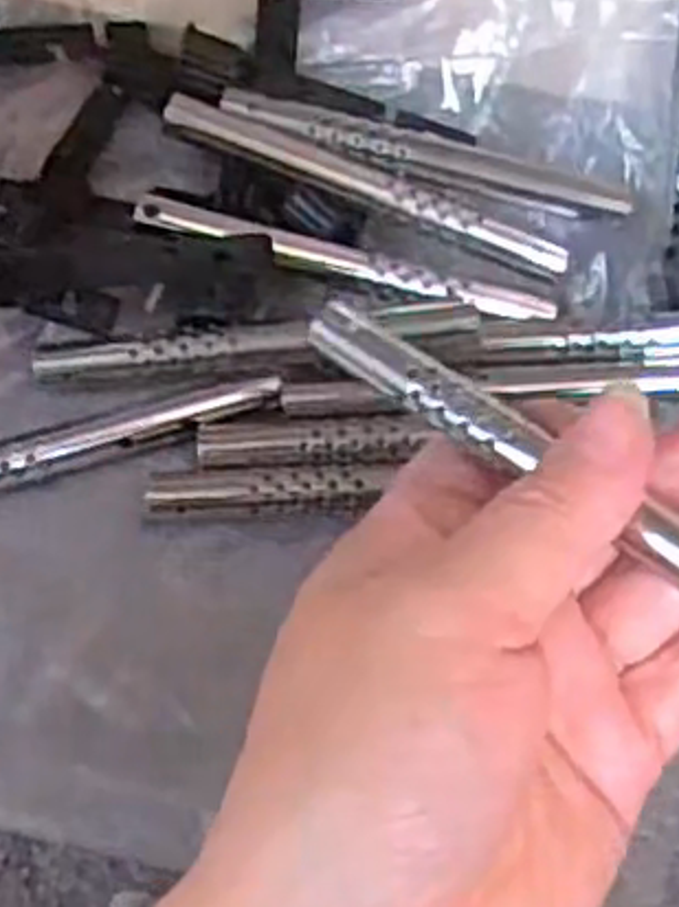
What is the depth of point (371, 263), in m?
0.332
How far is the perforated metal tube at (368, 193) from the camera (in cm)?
34.4
